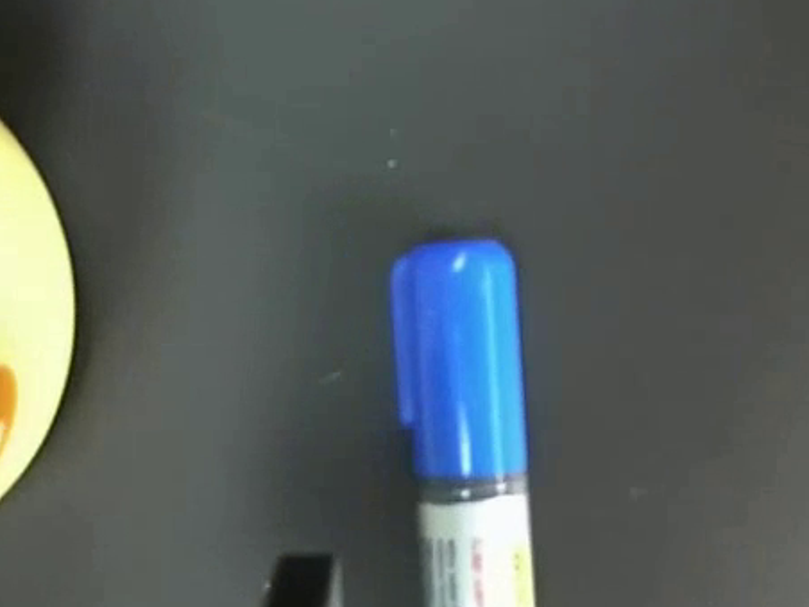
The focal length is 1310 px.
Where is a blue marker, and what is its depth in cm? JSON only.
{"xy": [459, 387], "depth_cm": 20.2}
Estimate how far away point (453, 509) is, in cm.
20.4
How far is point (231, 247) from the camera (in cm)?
21.6
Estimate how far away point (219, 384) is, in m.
0.218
